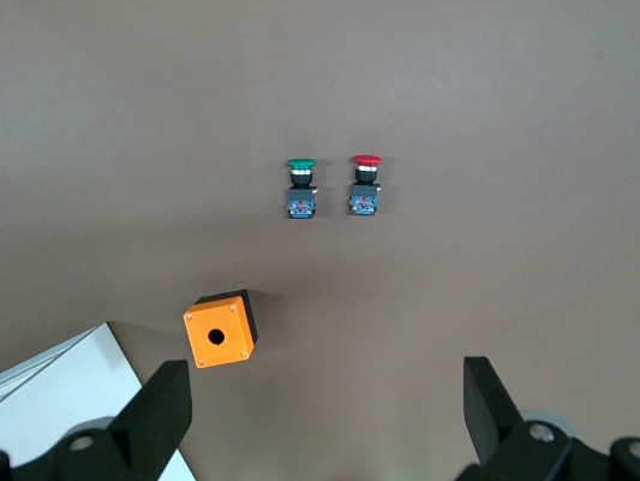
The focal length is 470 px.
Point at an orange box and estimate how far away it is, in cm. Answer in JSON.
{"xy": [220, 326], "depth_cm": 60.9}
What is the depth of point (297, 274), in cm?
66.6
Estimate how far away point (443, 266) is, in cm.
66.5
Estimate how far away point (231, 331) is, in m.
0.611
